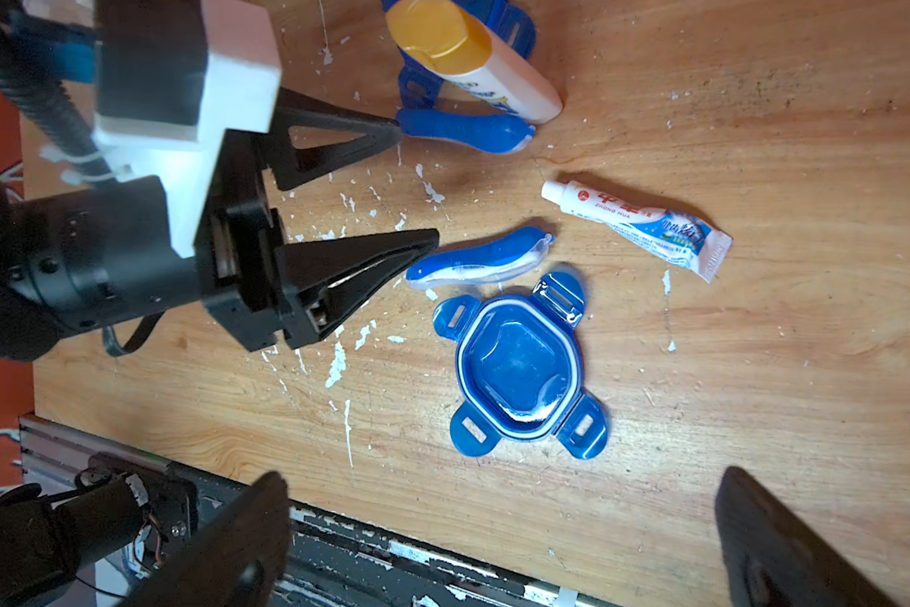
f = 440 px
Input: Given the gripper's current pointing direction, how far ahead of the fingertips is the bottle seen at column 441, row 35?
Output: 121 mm.
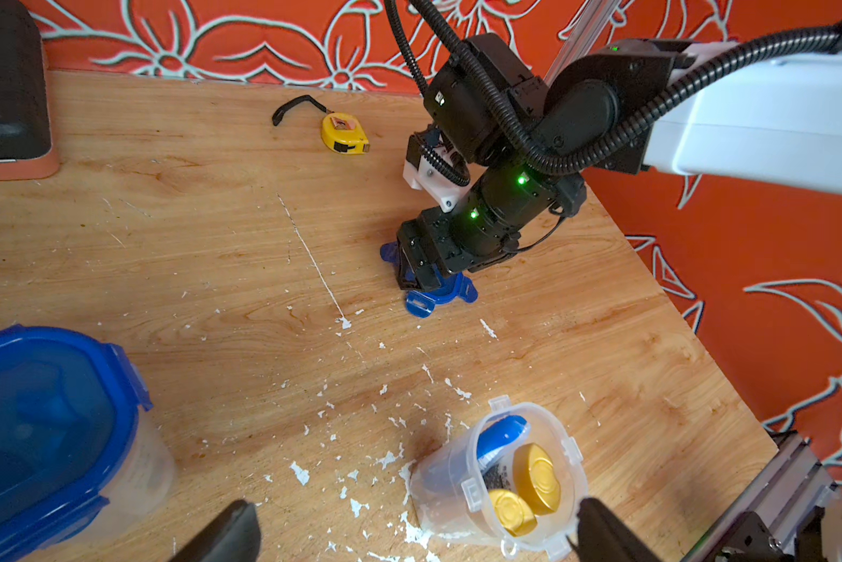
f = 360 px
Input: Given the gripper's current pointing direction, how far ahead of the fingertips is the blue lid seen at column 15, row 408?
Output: 53 mm.
